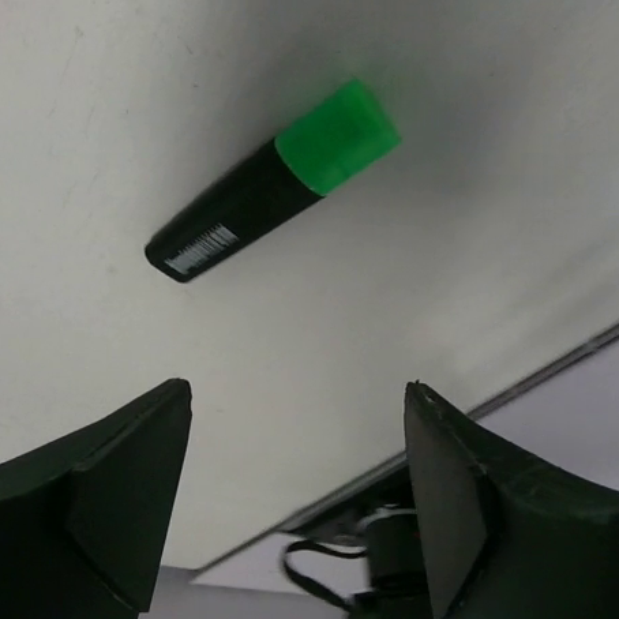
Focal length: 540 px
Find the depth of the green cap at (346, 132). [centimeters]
17 cm
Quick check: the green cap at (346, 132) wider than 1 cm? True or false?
true
